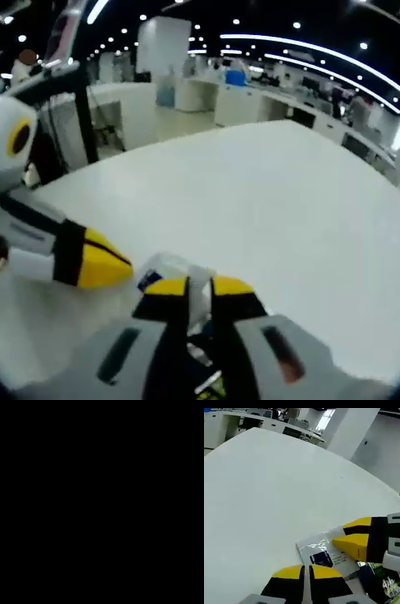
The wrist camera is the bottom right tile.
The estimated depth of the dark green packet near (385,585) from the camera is 128 mm.
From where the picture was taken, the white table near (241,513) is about 145 mm away.
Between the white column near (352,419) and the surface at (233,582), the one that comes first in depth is the surface at (233,582).
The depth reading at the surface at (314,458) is 493 mm.
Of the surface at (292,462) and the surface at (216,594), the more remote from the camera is the surface at (292,462).
